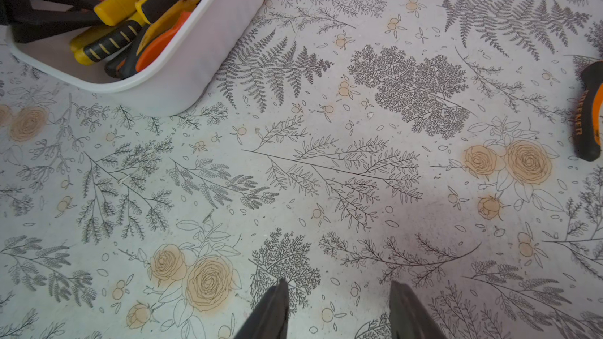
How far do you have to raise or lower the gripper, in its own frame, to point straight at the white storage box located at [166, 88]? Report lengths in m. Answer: up: 0.049
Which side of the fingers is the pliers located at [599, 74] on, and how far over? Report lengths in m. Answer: right: 0.238
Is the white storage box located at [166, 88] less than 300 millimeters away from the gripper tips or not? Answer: Yes.
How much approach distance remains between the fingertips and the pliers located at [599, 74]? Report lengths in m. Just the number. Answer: 0.170
